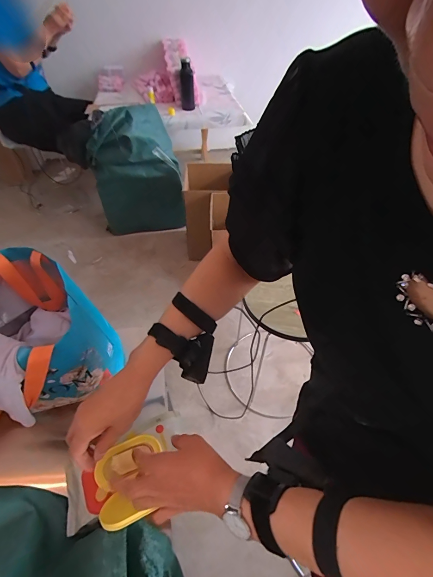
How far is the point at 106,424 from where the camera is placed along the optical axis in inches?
14.78

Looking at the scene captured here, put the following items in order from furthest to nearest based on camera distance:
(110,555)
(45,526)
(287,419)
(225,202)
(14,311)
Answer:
(225,202)
(287,419)
(14,311)
(45,526)
(110,555)

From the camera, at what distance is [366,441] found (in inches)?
13.37

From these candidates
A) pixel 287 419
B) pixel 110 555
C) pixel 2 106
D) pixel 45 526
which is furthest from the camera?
pixel 2 106

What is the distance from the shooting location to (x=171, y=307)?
0.435m

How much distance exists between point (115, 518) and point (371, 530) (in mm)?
308

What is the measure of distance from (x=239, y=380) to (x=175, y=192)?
1.192 meters

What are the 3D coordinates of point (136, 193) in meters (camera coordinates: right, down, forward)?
(-0.442, -0.524, 1.646)

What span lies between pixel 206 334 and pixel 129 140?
1262 mm

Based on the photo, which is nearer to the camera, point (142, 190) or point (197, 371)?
point (197, 371)

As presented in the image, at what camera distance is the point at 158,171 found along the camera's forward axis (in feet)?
5.163

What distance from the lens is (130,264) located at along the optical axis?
64.77 inches

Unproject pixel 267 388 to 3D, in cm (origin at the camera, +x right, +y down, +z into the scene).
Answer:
(18.8, 36.7, 109.4)

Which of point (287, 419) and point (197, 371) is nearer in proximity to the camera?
point (197, 371)

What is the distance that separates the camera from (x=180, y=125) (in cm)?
161.1

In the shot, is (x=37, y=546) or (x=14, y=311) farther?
(x=14, y=311)

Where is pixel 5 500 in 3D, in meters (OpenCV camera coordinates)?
(-0.288, 0.289, 0.406)

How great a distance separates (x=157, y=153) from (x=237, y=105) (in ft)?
2.077

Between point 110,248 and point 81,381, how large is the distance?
1.381 meters

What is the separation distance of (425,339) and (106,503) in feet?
1.458

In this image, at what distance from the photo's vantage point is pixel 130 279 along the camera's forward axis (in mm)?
1560

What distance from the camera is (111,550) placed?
1.168ft

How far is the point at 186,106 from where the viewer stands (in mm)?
1619
